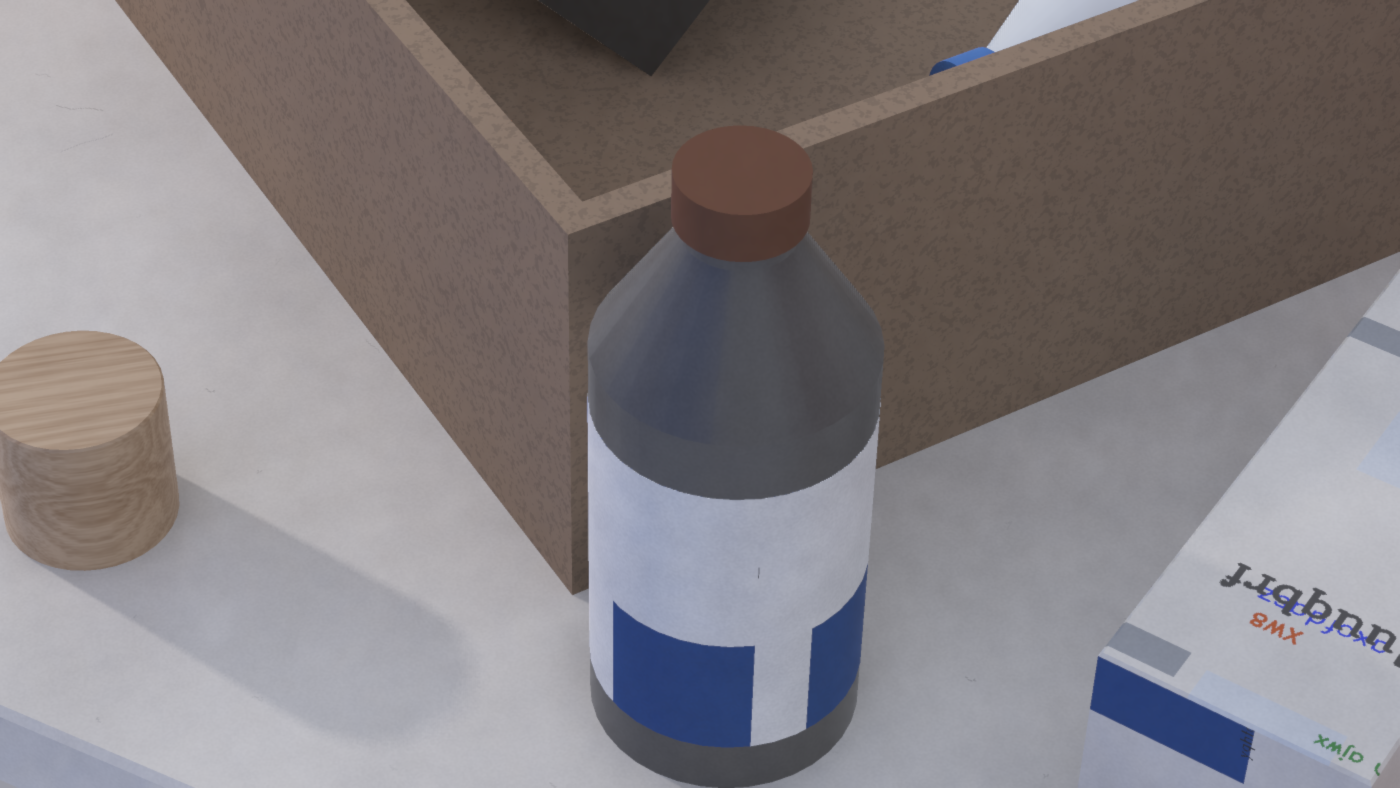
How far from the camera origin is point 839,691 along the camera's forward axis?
77.0 centimetres

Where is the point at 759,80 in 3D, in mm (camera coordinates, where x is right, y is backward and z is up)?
(18, -970, 94)

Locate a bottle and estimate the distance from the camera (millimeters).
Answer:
(731, 477), 701 millimeters

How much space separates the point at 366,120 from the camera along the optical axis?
0.831 m

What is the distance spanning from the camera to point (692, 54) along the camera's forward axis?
0.978 metres

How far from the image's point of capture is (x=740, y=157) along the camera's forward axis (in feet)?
2.257

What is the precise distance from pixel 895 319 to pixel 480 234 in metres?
0.110

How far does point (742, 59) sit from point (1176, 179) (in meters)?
0.179

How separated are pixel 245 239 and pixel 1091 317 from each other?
241mm

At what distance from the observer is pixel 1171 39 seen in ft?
2.651

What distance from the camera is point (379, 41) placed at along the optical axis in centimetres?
80.1

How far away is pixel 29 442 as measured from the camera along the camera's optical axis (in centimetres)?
79.4

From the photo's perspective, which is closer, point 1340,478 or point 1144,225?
point 1340,478

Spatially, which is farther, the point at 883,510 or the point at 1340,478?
the point at 883,510

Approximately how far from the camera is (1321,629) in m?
0.713

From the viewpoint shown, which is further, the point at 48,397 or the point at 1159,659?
the point at 48,397

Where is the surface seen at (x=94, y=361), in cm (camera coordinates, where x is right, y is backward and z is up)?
(-15.3, -81.5, 0.8)

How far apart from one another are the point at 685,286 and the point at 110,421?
181mm
